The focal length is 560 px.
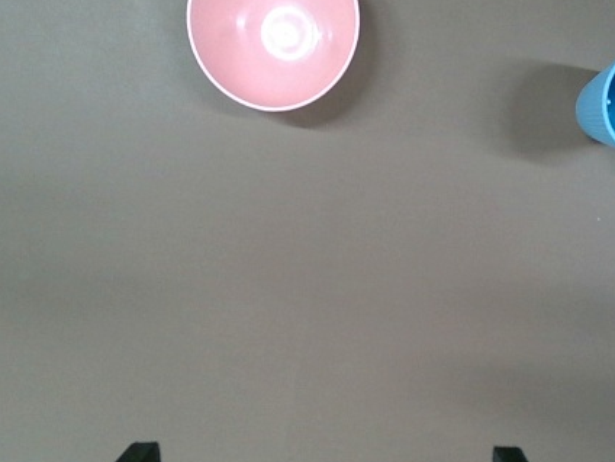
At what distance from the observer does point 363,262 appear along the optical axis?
0.516 m

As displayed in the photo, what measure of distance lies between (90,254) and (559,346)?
17.77 inches

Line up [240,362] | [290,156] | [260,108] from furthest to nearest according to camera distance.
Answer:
[240,362]
[290,156]
[260,108]

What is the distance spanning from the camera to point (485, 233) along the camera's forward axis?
49.3 centimetres

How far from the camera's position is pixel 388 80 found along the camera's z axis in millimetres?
489

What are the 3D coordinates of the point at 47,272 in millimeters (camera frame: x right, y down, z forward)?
(-250, 41, 569)

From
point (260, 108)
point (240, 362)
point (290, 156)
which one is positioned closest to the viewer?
point (260, 108)

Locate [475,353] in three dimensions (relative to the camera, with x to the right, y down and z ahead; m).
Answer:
(0.157, 0.115, 0.510)

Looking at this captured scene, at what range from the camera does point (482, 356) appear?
51.0 centimetres

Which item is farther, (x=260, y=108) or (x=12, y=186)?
(x=12, y=186)

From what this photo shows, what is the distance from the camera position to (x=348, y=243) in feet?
1.691

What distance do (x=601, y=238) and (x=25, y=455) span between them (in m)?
0.612

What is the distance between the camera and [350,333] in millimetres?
527

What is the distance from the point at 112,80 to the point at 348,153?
223 mm

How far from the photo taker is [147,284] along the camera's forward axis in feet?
1.817

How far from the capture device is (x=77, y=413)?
0.587m

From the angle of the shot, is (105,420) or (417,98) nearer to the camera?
(417,98)

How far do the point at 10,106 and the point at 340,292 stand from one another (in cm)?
34.8

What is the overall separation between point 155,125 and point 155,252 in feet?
0.383

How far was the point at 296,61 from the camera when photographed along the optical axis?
0.499 metres

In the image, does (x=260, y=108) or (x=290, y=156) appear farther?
(x=290, y=156)

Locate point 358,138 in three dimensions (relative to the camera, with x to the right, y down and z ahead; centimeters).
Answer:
(4.7, -8.2, 50.1)

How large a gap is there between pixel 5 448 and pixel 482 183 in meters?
0.552
